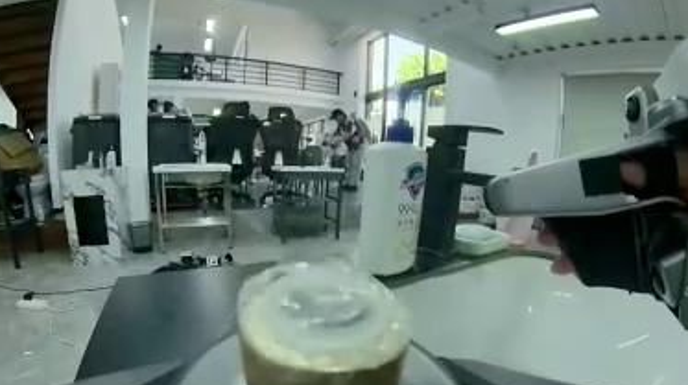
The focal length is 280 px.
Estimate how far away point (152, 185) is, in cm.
299.3
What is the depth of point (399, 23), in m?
3.43
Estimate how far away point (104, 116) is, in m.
2.42
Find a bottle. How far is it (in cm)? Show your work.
Position in the image: (391, 198)
Edges: (361, 195), (420, 200)
Size in pixels = √((420 − 361)² + (200 − 195)²) = 59 px
Actual size ≈ 6.9 cm
Depth = focal length × actual size / size in pixels = 280 × 6.9 / 59 = 32.7 cm
